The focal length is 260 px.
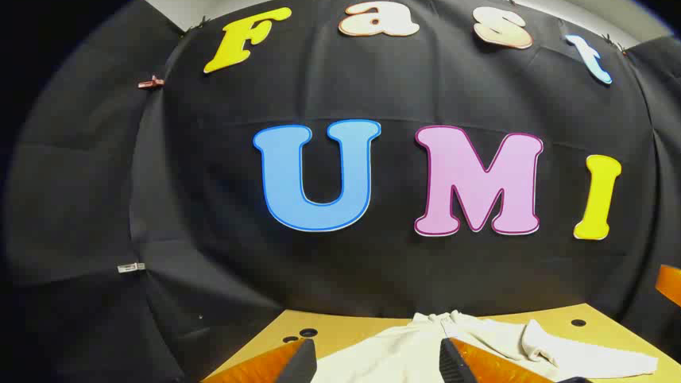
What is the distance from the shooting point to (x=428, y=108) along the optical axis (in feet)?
1.860

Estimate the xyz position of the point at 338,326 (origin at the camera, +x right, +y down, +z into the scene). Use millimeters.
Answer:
(-20, 429, 629)

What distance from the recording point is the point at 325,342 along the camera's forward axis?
0.544m

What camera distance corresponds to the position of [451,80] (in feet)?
1.808

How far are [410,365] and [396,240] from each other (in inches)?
13.81

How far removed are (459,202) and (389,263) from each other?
258mm

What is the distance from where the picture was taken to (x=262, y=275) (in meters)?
0.712

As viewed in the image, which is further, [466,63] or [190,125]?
[190,125]

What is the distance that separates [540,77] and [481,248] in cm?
58.8

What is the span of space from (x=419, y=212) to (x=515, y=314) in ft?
1.588

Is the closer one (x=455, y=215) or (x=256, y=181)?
(x=455, y=215)

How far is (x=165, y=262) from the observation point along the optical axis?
25.44 inches

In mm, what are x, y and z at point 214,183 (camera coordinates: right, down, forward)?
(-377, -38, 695)

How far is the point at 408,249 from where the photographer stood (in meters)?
0.618

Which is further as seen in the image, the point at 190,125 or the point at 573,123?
the point at 190,125

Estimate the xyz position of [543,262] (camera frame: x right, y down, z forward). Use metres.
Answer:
(0.566, 0.206, 0.518)

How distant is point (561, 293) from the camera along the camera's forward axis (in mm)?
507

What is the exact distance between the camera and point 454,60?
0.546 metres

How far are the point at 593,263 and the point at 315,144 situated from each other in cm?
95.0

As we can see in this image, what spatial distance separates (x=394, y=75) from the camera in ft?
1.892

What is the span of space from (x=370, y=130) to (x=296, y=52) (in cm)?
34.7
